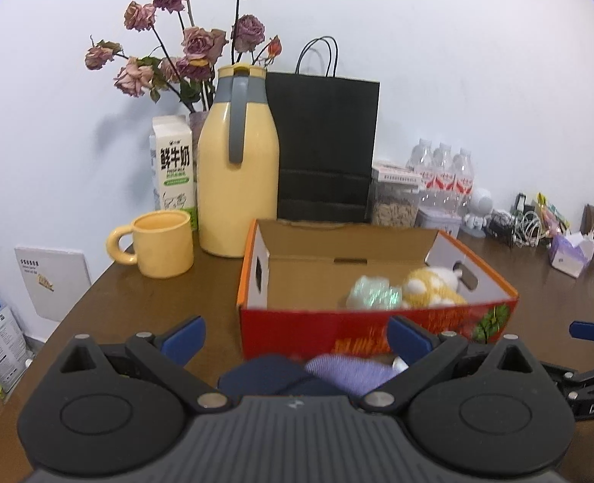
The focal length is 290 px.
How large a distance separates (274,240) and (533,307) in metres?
0.478

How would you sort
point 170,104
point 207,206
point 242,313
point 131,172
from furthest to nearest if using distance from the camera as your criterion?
point 131,172
point 170,104
point 207,206
point 242,313

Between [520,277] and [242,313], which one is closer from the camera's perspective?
[242,313]

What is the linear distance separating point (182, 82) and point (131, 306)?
1.399 ft

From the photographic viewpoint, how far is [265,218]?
466 mm

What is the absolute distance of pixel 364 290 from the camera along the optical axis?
12.36 inches

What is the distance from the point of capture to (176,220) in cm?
43.5

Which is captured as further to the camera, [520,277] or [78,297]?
[78,297]

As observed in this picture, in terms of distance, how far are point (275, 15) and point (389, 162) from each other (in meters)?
0.462

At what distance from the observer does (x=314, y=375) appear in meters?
0.201

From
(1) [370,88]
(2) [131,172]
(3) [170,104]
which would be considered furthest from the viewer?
(2) [131,172]

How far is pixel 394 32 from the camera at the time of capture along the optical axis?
0.533 m

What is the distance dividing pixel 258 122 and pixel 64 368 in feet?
1.359

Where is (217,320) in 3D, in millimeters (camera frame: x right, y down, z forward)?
(-95, 93, 321)

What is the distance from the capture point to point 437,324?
259 mm

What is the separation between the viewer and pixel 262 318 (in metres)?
0.235

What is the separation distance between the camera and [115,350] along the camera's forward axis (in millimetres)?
80

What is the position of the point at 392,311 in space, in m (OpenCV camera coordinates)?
(0.087, 0.063, 0.245)

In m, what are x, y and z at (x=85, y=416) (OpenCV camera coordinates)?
(-0.047, 0.039, 0.041)

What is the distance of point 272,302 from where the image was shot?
364 millimetres

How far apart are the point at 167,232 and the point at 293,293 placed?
7.70 inches

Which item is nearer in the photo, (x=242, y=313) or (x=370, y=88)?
(x=242, y=313)

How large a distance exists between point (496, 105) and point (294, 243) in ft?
2.336
